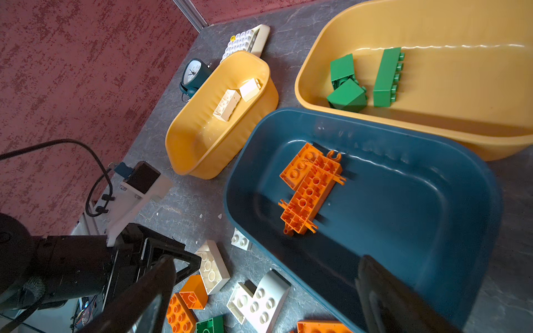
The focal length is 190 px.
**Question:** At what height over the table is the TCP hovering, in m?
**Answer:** 0.162 m

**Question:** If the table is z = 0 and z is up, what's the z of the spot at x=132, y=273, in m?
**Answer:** 0.133 m

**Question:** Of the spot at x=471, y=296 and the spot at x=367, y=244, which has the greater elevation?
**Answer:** The spot at x=471, y=296

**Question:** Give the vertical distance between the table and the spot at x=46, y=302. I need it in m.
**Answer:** 0.176 m

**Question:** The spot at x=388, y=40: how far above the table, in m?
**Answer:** 0.019 m

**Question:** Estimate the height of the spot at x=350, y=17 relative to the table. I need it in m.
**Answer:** 0.058 m

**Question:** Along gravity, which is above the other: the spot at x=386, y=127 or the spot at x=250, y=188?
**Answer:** The spot at x=386, y=127

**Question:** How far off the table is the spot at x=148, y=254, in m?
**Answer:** 0.126 m

